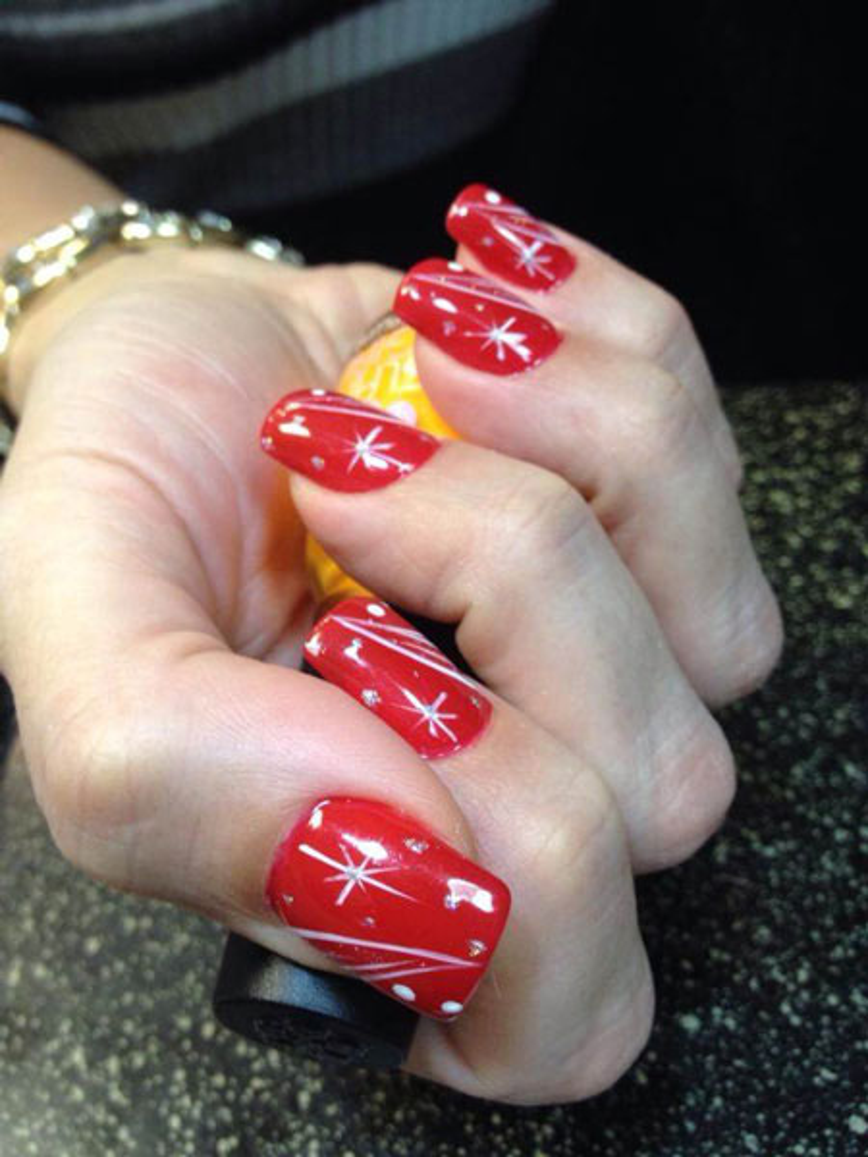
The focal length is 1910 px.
Operator: What's the length of the vector from the spot at pixel (x=558, y=249) to the black lid at (x=309, y=1009) in inches? Round it. Answer in JSON.
Robot: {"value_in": 4}
Operator: From the camera, how far is the spot at pixel (x=2, y=986) in inches? Round it. Answer in JSON.
Robot: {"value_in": 8}
Operator: Is it more than 10 in from the camera to the black lid? Answer in JSON.
Robot: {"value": false}
Operator: The spot at pixel (x=558, y=249) — depth in inches? Round it. Answer in JSON.
Robot: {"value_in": 8}
Operator: Range to the spot at pixel (x=49, y=953) in inches? Round it. Answer in JSON.
Robot: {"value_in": 8}
Operator: Under 10 in from the camera, the spot at pixel (x=631, y=793)? Answer in JSON.
Robot: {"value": true}
Operator: Work out how far the spot at pixel (x=2, y=986) is from the spot at pixel (x=631, y=793). Answer in inches. Round it. Answer in JSON.
Robot: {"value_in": 3}
